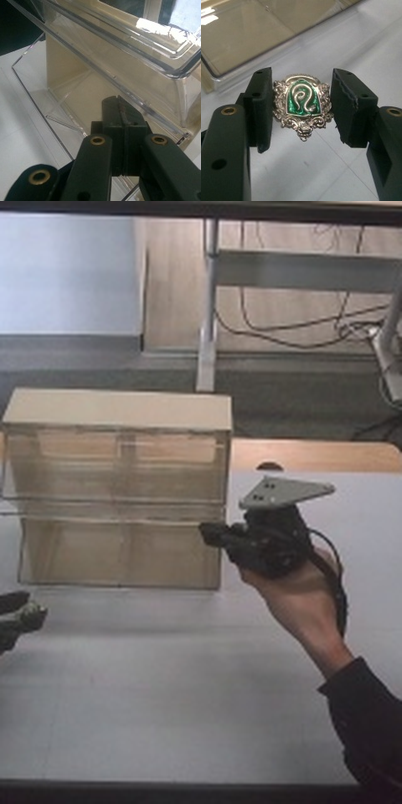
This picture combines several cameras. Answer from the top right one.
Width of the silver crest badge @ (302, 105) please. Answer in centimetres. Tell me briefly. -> The silver crest badge @ (302, 105) has a width of 2.9 centimetres.
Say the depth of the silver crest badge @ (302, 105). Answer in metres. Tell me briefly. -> The camera sees the silver crest badge @ (302, 105) at a depth of 0.087 metres.
